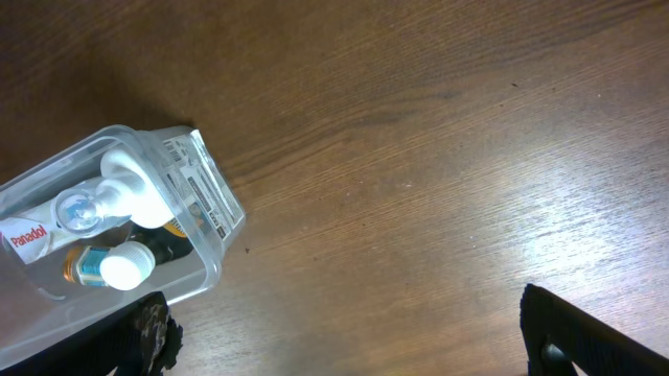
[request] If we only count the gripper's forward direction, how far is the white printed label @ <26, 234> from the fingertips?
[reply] The along-axis distance from the fingertips to the white printed label @ <26, 234> works out to 21 centimetres.
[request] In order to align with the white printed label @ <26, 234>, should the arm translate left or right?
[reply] Relative to the end effector, the white printed label @ <26, 234> falls on the left.
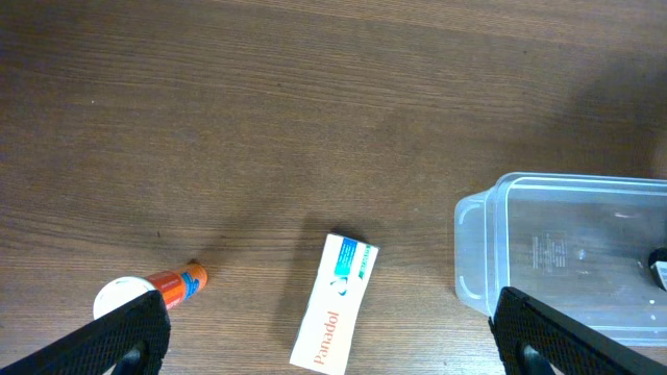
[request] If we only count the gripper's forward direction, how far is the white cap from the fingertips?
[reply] The along-axis distance from the fingertips to the white cap works out to 8 centimetres.
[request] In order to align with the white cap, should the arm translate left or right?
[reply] Relative to the end effector, the white cap falls on the left.
